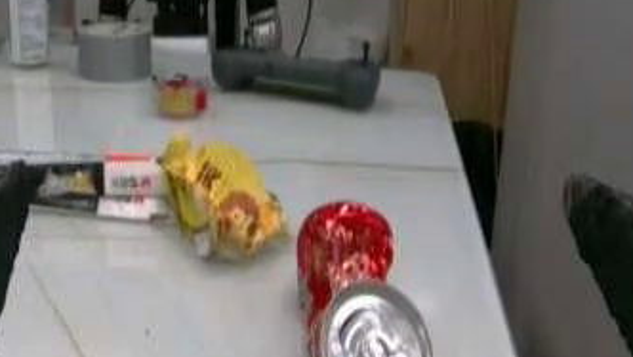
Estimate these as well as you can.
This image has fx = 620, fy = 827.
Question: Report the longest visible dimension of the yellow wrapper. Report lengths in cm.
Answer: 9.7

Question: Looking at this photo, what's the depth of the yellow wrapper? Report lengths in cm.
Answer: 44.2

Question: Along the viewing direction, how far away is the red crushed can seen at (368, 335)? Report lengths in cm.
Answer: 28.8

